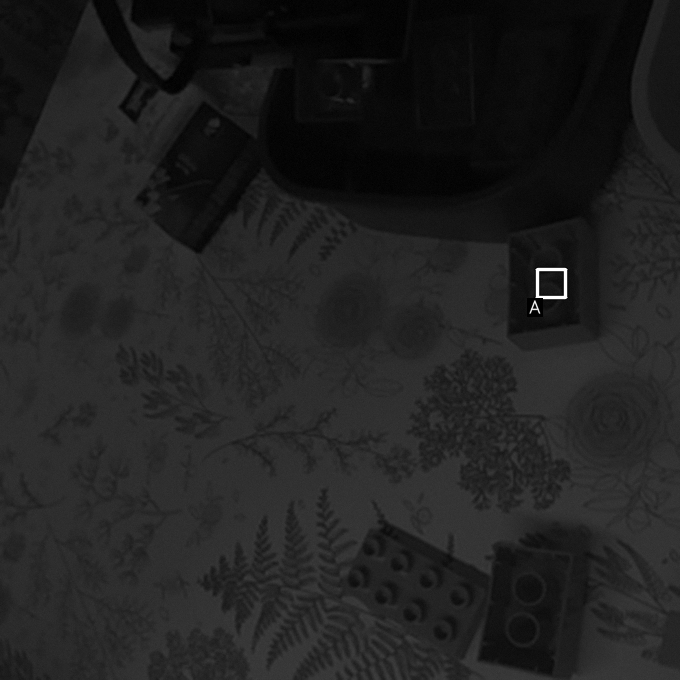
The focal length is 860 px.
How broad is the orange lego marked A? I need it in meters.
About 0.036m.
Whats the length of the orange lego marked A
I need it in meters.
About 0.052m.
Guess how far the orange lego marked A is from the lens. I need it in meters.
About 0.351m.
